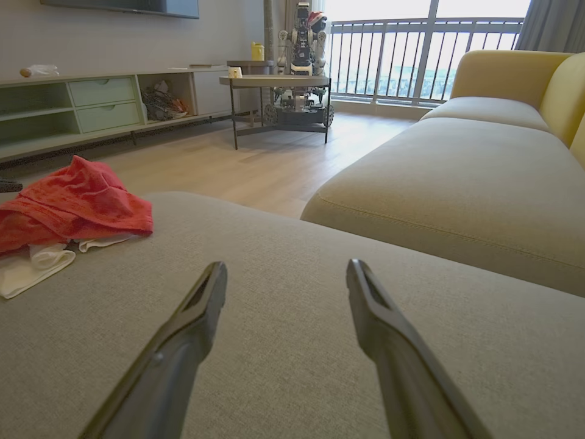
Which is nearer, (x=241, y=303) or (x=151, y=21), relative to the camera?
(x=241, y=303)

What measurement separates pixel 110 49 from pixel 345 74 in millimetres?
2657

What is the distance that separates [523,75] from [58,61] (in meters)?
3.049

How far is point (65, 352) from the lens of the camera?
0.722 feet

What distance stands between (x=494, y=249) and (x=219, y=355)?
45.8 cm

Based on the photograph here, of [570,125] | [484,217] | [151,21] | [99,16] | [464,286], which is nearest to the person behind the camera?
[464,286]

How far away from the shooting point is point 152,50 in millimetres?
2348

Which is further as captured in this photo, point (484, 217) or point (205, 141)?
point (205, 141)

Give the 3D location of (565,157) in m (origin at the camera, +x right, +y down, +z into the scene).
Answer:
(0.748, -0.170, 0.834)

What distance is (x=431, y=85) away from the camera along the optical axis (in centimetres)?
335.5

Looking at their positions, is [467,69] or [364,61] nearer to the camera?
[467,69]

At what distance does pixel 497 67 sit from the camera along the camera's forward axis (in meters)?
2.144

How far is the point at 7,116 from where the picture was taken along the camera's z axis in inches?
62.45

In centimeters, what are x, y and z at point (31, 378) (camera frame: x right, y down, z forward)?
(-18.3, 11.3, 20.1)

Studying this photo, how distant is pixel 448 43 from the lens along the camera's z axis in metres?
3.136

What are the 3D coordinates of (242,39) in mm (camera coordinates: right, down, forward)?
(-523, -1881, 3143)

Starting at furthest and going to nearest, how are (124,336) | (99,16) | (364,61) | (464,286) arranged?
(364,61) > (99,16) > (464,286) > (124,336)

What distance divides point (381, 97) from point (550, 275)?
3631mm

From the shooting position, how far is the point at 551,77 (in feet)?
6.355

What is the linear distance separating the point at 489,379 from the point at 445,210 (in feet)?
1.221

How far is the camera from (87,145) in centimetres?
226.2

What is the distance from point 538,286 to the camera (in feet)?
1.023

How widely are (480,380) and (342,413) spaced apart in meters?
0.100
